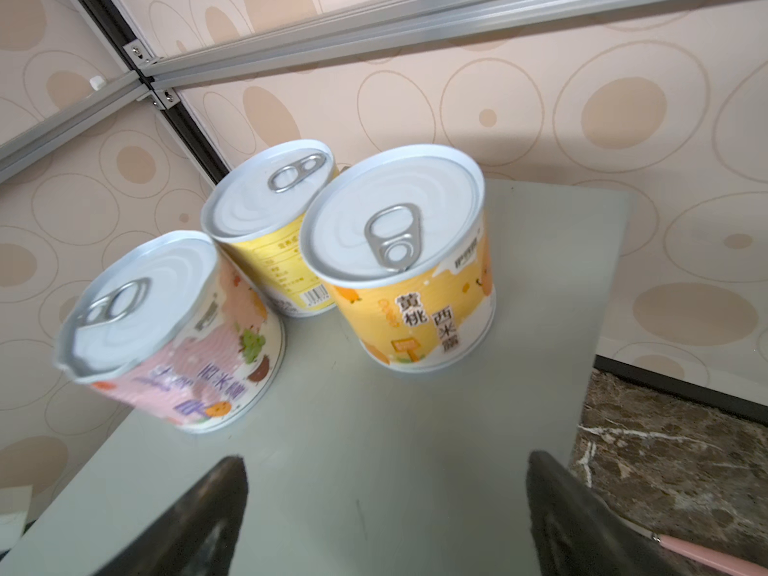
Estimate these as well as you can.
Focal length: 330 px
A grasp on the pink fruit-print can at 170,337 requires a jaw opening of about 9.5 cm.
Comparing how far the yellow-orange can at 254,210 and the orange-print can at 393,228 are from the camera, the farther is the yellow-orange can.
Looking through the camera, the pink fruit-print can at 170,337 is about 12.5 cm away.
